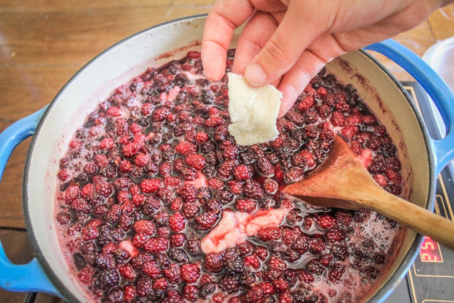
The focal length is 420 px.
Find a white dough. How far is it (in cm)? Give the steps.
Pixel: (252, 111)
Opposite edges: (242, 76), (261, 142)
Apparent span = sqrt((261 - 242)^2 + (142 - 76)^2) = 69 px
Actual span: about 5.3 cm
Depth = focal length * actual span / apparent span = 420 * 5.3 / 69 = 32.3 cm
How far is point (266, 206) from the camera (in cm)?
32.3
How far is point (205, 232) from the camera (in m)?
0.314
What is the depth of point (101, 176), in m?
0.341
